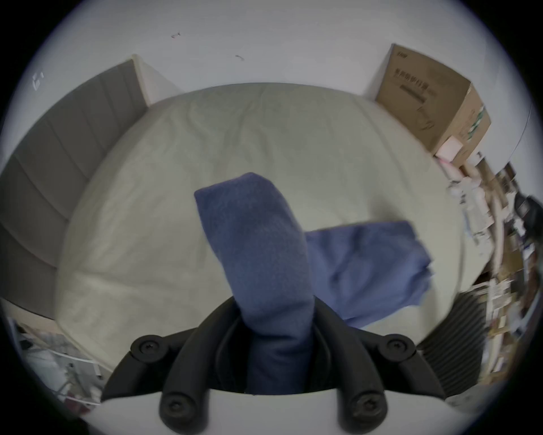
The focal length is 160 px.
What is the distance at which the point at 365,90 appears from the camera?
0.734 metres

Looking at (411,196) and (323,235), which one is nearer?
(323,235)

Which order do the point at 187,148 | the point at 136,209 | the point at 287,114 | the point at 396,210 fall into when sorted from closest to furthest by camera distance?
the point at 136,209, the point at 396,210, the point at 187,148, the point at 287,114

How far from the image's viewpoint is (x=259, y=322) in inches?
2.69

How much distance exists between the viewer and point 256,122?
428mm

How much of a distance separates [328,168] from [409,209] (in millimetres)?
245

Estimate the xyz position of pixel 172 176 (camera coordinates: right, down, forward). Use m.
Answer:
(-0.218, -0.093, 0.305)

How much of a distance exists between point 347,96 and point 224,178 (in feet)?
3.241

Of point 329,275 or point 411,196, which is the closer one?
point 329,275

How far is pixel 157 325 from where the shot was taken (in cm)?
16.6

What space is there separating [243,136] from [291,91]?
0.518 metres

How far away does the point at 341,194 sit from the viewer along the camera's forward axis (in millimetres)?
309

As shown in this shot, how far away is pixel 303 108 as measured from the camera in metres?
0.515

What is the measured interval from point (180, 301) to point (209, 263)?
0.248 ft

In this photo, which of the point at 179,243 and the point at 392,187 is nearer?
the point at 179,243

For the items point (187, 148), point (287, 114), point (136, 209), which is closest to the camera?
point (136, 209)

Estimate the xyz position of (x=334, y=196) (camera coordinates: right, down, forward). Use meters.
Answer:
(0.127, -0.044, 0.305)

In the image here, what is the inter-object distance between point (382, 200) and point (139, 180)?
58.0 centimetres

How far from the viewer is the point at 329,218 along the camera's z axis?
0.278 metres

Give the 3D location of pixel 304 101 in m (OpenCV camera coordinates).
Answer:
(0.141, -0.505, 0.567)

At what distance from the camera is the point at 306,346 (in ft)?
0.205

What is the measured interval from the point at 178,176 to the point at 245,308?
0.331 meters

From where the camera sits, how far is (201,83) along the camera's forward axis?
0.652m
